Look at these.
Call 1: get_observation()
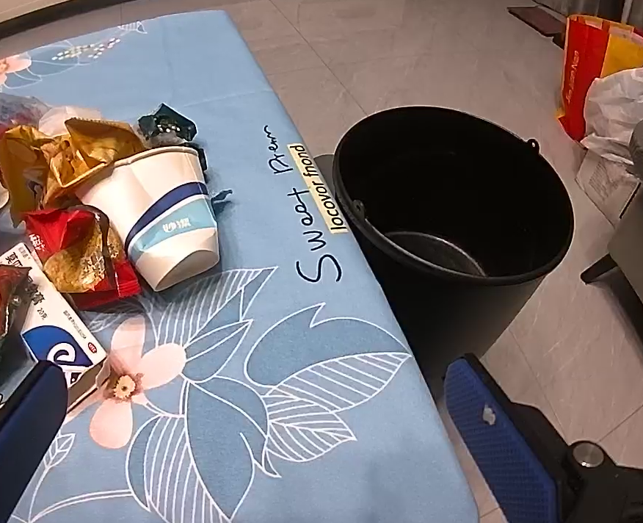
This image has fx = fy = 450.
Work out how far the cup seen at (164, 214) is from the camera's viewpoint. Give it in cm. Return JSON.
{"answer_cm": 27.7}

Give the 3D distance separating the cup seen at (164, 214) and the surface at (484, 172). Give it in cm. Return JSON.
{"answer_cm": 33.5}

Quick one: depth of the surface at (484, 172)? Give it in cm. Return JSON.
{"answer_cm": 45.5}

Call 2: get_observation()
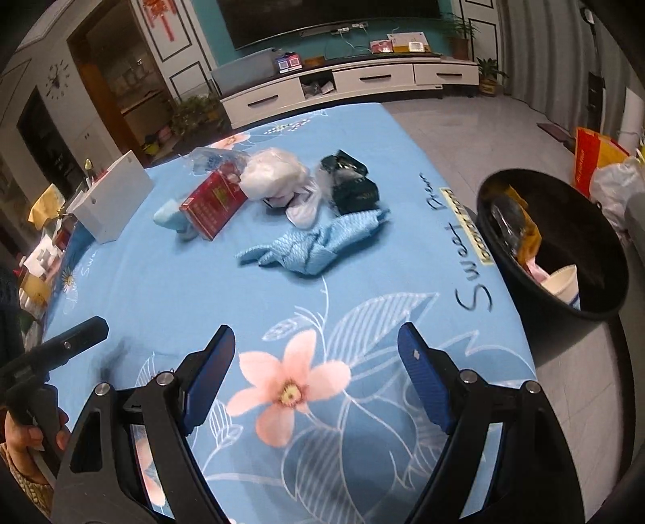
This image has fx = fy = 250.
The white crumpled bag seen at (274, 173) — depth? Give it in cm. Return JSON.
{"answer_cm": 23.7}

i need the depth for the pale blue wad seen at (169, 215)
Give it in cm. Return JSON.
{"answer_cm": 25.6}

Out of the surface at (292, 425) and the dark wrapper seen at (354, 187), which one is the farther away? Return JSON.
{"answer": "dark wrapper seen at (354, 187)"}

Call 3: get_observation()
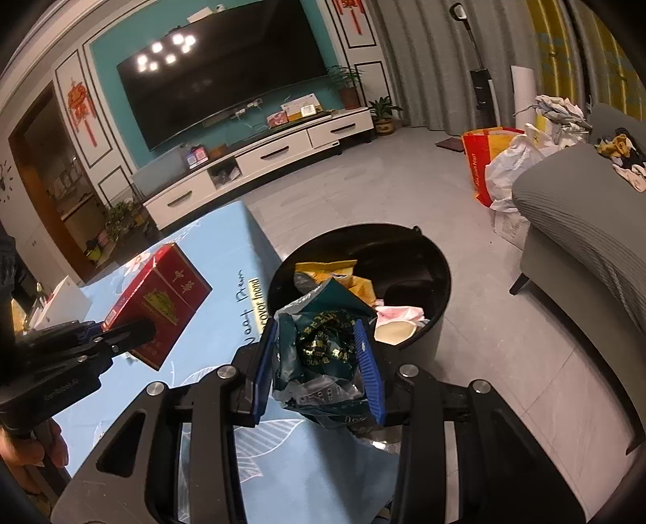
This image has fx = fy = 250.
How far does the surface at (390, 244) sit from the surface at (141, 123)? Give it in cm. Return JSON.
{"answer_cm": 217.7}

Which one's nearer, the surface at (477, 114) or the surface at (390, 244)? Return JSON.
{"answer": "surface at (390, 244)"}

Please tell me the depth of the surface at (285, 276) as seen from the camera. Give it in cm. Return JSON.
{"answer_cm": 33.5}

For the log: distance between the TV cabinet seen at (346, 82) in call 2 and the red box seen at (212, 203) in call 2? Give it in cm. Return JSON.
{"answer_cm": 168.7}

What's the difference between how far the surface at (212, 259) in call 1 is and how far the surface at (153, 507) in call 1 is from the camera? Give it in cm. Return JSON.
{"answer_cm": 7.2}

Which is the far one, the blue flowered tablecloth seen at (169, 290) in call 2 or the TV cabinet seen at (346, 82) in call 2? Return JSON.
{"answer": "TV cabinet"}

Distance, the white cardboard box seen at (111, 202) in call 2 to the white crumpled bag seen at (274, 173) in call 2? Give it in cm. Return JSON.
{"answer_cm": 41.2}

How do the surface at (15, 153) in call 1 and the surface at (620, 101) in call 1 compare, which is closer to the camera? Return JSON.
{"answer": "surface at (15, 153) in call 1"}

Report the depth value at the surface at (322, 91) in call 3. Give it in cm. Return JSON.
{"answer_cm": 186.0}

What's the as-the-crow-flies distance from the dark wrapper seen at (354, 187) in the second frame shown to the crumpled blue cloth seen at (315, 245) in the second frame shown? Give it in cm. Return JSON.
{"answer_cm": 6.6}

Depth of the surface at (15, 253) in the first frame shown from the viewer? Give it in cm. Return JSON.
{"answer_cm": 28.1}

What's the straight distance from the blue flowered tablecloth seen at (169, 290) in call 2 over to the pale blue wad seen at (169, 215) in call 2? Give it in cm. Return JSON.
{"answer_cm": 9.0}

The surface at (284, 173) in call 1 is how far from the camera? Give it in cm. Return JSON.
{"answer_cm": 37.3}

